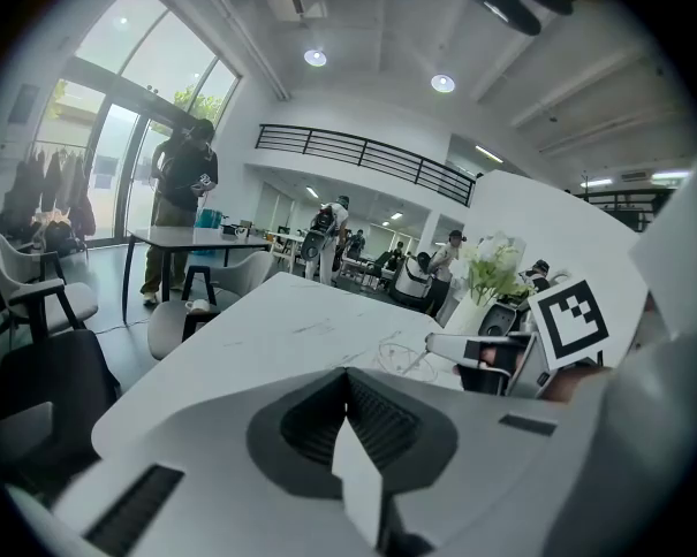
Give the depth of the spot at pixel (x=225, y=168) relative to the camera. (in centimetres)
338.0 centimetres
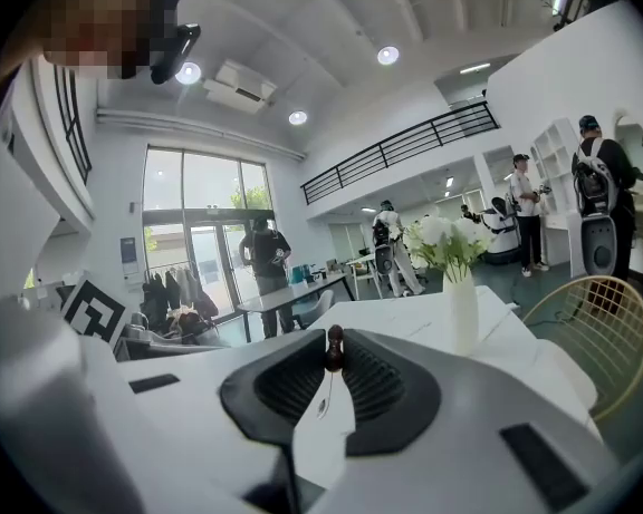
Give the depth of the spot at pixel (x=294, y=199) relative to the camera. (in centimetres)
560.3 centimetres
